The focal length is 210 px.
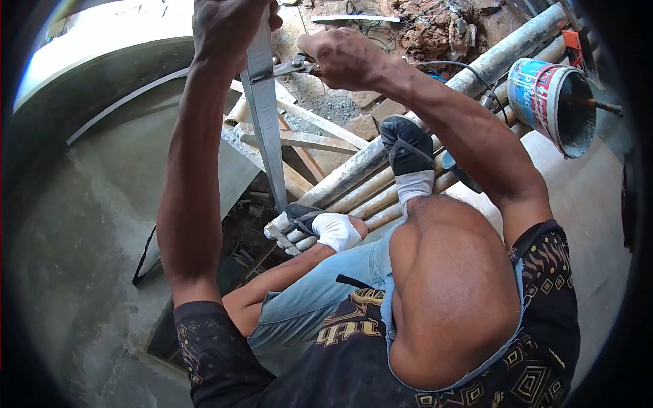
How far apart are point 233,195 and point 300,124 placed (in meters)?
1.15

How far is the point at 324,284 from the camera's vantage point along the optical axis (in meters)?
0.40

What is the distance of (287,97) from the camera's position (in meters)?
1.83

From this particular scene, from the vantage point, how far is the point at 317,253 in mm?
501

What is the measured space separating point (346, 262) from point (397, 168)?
23.6 centimetres

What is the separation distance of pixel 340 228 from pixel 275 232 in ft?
0.97

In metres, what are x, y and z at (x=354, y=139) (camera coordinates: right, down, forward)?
(0.194, -0.330, 1.089)

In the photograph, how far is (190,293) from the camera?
18.8 cm

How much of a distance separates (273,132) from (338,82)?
0.532 feet

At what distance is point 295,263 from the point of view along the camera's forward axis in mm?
471

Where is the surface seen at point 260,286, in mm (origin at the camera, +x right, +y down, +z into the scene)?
(-120, 175, 387)

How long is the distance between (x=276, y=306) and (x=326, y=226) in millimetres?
268

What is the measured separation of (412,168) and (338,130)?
2.308 ft

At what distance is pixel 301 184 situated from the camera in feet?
2.29

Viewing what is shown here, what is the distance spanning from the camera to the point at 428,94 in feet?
0.64

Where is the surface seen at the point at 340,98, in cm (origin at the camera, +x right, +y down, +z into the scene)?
(19.5, -93.8, 175.6)

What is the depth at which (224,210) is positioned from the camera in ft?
3.38

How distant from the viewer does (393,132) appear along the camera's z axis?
0.42 m
